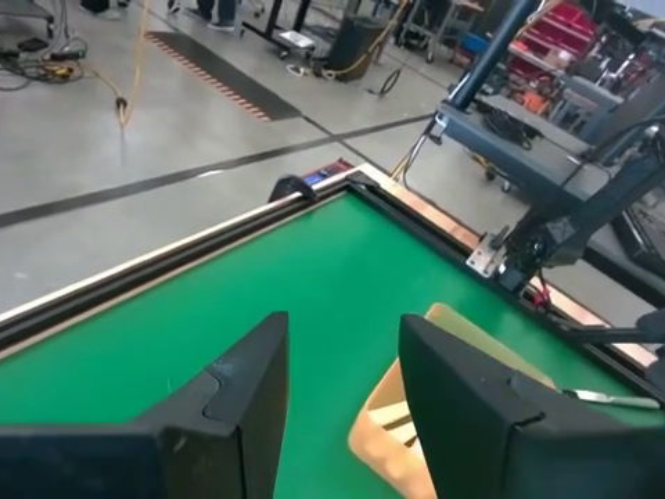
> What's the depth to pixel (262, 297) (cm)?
Around 59.8 centimetres
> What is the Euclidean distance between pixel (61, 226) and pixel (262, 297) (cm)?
Around 143.6 centimetres
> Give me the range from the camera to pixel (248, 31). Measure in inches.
Around 182.0 inches
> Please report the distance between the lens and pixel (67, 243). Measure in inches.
Around 63.2 inches
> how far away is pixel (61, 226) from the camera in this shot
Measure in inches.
Around 65.4 inches
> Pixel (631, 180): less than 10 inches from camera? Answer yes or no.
No
